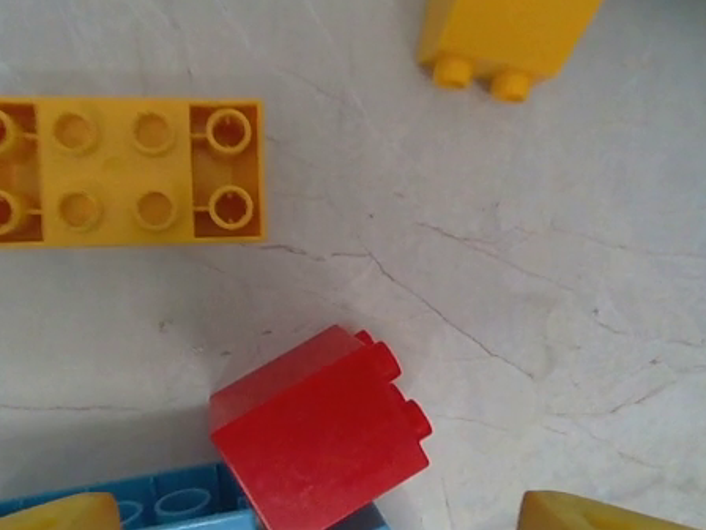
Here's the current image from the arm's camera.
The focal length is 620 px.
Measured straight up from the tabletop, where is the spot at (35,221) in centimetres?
1.6
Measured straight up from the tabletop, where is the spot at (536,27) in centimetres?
2.3
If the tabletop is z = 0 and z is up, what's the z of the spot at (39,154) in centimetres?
1.9
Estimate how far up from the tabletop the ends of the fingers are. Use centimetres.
7.1
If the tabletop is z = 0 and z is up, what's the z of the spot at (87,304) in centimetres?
0.0
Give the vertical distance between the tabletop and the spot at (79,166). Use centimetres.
2.0
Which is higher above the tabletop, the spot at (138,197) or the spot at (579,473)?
spot at (138,197)
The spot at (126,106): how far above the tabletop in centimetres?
2.0
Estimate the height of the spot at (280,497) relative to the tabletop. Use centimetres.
3.2
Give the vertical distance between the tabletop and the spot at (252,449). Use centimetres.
3.1
